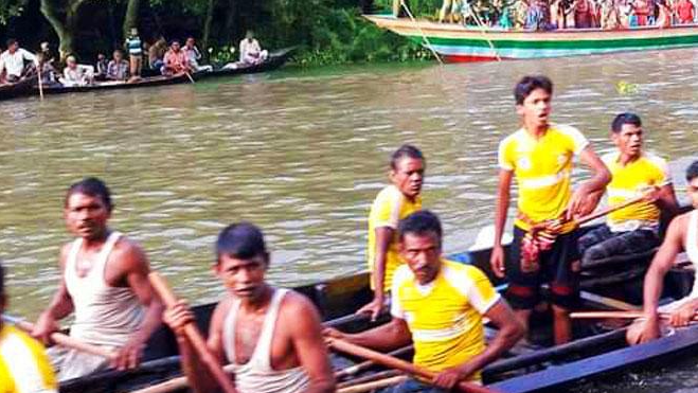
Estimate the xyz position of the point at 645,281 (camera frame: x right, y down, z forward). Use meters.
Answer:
(1.45, 0.42, 5.95)

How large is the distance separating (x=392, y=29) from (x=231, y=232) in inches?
768

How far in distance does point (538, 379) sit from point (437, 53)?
62.0 ft

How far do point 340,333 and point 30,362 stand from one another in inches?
78.6

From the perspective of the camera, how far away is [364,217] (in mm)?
9762

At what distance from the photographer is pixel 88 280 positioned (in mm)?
5306

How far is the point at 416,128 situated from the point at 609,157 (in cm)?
687

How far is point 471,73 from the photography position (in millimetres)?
20860

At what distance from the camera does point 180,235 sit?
9.45 m

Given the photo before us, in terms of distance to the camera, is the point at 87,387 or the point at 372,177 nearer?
the point at 87,387

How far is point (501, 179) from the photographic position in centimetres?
627

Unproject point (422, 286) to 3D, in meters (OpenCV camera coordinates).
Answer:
(0.30, 0.36, 4.97)

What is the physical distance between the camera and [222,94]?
63.4 ft

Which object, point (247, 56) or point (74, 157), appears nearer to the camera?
point (74, 157)

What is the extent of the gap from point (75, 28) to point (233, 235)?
2022 centimetres

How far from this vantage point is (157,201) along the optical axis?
10844 millimetres

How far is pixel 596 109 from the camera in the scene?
14912 mm

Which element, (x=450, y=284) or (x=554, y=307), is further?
(x=554, y=307)

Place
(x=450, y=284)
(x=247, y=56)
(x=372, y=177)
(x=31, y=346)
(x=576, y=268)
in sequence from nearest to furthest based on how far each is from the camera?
(x=31, y=346), (x=450, y=284), (x=576, y=268), (x=372, y=177), (x=247, y=56)

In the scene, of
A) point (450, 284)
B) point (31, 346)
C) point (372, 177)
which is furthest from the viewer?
point (372, 177)

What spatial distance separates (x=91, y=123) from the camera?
54.1 feet

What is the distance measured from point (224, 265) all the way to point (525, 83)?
2.30 m

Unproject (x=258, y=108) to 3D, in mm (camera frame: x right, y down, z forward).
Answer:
(-1240, -1227, 17261)
